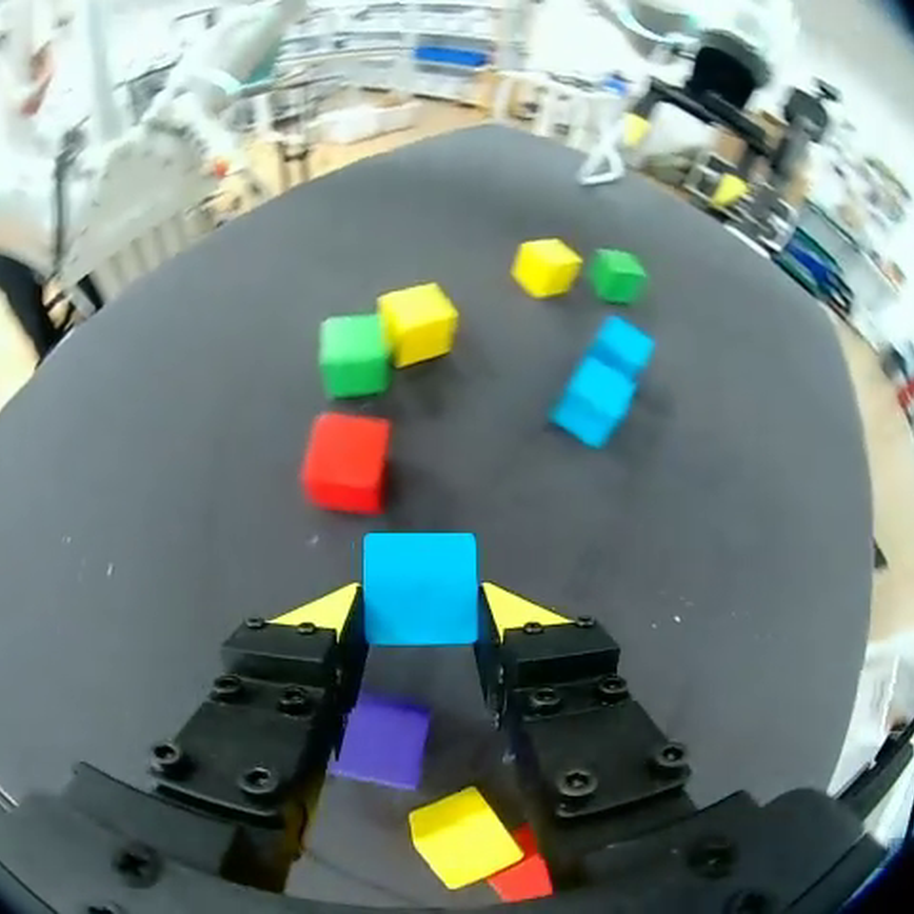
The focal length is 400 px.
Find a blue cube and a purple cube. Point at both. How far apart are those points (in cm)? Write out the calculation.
Blue cube: at (421, 587), depth ≈ 9.8 cm
Purple cube: at (381, 741), depth ≈ 10.3 cm
Offset across the image ≈ 6.1 cm
Depth offset = 10.3 − 9.8 = 0.5 cm
Straight-line distance = √(offset across the image² + depth offset²) = √(6.1² + 0.5²) = 6.1 cm
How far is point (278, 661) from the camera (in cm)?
6.5
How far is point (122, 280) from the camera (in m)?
0.435
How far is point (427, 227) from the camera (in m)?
0.303
